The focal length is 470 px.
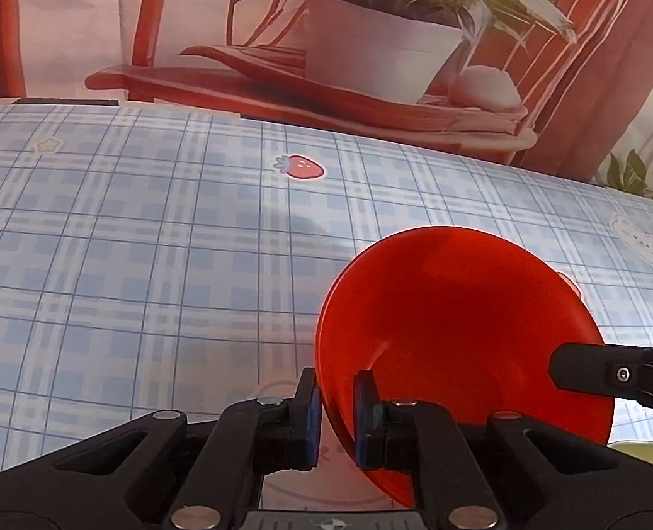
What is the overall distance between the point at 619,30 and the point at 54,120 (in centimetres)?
50.7

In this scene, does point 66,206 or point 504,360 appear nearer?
point 504,360

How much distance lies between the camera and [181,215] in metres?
0.240

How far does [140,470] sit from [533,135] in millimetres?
521

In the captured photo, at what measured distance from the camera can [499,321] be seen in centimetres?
19.3

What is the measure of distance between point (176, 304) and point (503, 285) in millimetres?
143

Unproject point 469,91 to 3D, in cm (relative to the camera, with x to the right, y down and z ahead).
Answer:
(13.8, -16.8, 42.0)

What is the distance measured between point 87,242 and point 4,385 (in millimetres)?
85

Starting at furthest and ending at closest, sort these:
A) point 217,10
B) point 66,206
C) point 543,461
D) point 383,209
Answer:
point 217,10
point 383,209
point 66,206
point 543,461

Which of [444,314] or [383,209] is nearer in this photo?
[444,314]

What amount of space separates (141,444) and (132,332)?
12.2 centimetres

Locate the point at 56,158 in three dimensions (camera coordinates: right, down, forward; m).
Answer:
(-0.162, -0.064, 0.246)

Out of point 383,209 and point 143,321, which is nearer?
point 143,321

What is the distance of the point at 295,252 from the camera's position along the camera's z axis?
242mm

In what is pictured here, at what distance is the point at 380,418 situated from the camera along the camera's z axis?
4.18 inches

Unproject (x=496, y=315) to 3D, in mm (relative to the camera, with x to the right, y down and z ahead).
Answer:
(73, 22, 193)

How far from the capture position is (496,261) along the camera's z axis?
188 mm

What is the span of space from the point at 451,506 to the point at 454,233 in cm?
13.9

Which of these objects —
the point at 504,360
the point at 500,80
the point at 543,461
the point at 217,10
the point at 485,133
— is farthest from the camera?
the point at 485,133

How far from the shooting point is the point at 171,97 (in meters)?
0.394

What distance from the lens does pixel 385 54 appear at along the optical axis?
1.241 feet

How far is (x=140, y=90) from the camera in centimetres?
38.4

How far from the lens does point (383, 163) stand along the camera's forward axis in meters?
0.315
